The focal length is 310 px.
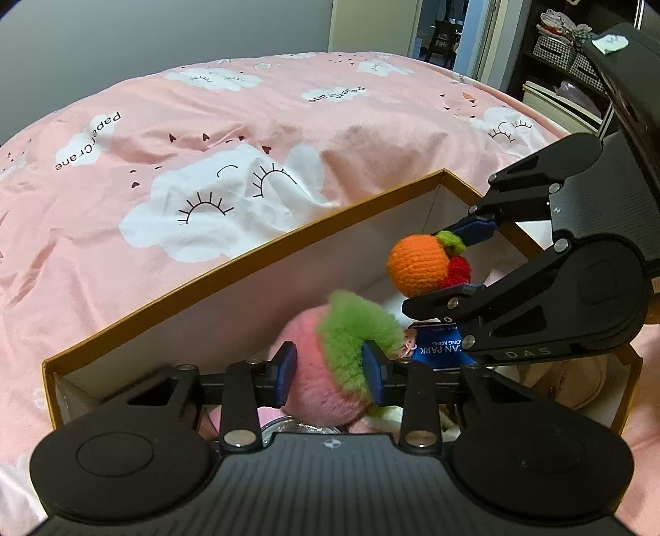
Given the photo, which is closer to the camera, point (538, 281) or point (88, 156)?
point (538, 281)

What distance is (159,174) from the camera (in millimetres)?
303

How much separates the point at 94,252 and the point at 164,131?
26.9 centimetres

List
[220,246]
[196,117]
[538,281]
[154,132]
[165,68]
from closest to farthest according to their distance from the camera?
[538,281] → [220,246] → [154,132] → [196,117] → [165,68]

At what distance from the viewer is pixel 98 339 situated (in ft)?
0.381

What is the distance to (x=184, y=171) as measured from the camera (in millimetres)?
310

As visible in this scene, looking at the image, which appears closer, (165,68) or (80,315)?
(80,315)

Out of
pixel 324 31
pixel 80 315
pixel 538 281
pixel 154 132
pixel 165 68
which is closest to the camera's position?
pixel 538 281

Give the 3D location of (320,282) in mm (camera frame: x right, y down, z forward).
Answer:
(-7, 6, 215)

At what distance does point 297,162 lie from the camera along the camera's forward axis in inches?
13.22

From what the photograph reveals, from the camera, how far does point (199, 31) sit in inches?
47.97

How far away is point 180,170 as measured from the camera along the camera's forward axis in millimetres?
311

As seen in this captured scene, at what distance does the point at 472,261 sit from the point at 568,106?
6.475 ft

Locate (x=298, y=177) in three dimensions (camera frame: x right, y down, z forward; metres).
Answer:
(-0.037, -0.110, 0.336)

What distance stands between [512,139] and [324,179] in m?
0.397

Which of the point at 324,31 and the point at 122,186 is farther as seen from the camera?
the point at 324,31

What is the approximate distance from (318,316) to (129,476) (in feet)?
0.462

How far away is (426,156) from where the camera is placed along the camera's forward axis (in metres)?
0.304

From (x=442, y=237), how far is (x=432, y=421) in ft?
0.451

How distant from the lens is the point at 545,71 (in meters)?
1.313

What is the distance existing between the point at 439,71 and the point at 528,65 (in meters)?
1.273

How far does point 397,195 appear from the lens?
0.201m

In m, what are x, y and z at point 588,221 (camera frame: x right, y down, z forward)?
(0.113, -0.023, 0.098)
